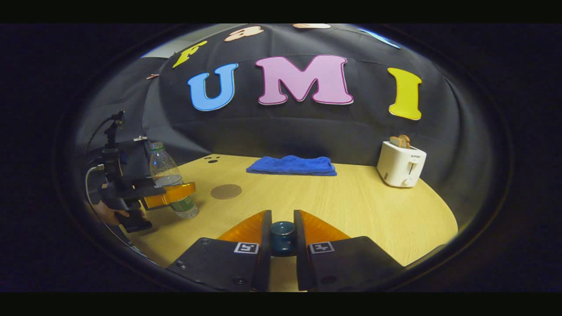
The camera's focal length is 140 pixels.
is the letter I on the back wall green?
No, it's yellow.

Let me know the depth of the spot at <232, 150>. [meters]
0.738 m

Given the spot at <209, 222> and the lid at <282, 237>, return the one farther from the camera.
the spot at <209, 222>

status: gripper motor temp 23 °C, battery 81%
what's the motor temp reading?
The gripper motor temp is 23 °C.

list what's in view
A white toaster, a blue cloth, a clear plastic bottle, colored letters on a dark backdrop, a light wooden table, and grippers with orange fingers.

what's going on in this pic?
A fisheye gripper view shows its orange fingers around a small dark round object over a wooden table, with another gripper at a plastic bottle on the left and letters on the dark backdrop.

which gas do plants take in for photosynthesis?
Carbon dioxide.

